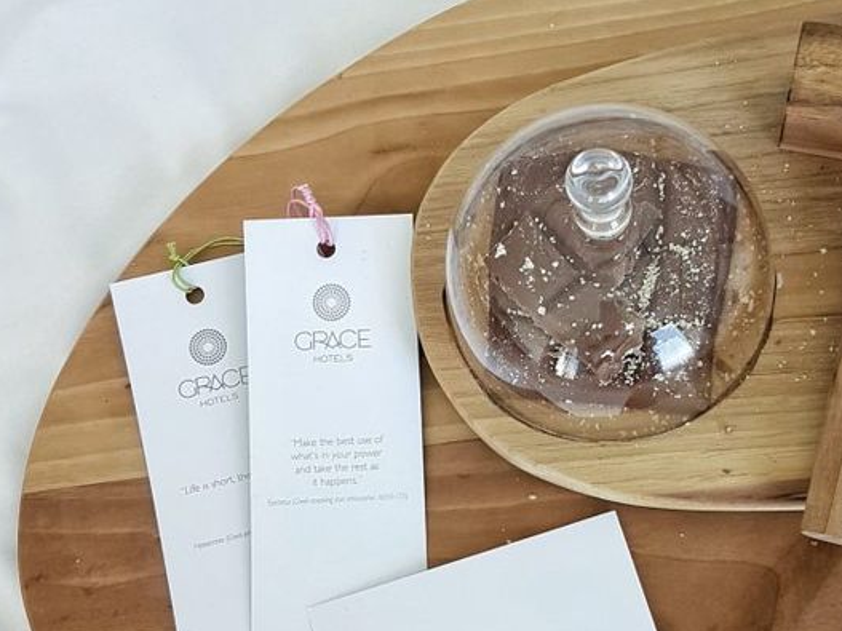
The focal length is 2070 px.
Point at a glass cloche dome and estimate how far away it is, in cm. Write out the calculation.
Location: (609, 275)
Edge pixels: (603, 106), (612, 435)
Size in the image = sqrt((612 - 603)^2 + (435 - 106)^2) = 329 px
Physical size ≈ 10.5 cm
Distance from the camera = focal length * physical size / size in the image = 2070 * 10.5 / 329 = 66.1 cm
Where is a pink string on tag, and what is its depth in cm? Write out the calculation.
Location: (315, 214)
Edge pixels: (294, 186), (334, 251)
Size in the image = sqrt((334 - 294)^2 + (251 - 186)^2) = 76 px
Physical size ≈ 2.6 cm
Distance from the camera = focal length * physical size / size in the image = 2070 * 2.6 / 76 = 70.8 cm
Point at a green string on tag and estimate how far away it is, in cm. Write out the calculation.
Location: (195, 254)
Edge pixels: (173, 275), (232, 235)
Size in the image = sqrt((232 - 173)^2 + (275 - 235)^2) = 71 px
Physical size ≈ 2.4 cm
Distance from the camera = focal length * physical size / size in the image = 2070 * 2.4 / 71 = 70.0 cm
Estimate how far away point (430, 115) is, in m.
0.707
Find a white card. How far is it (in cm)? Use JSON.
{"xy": [331, 422], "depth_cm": 67.7}
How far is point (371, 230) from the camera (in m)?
0.691
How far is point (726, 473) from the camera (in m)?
0.652
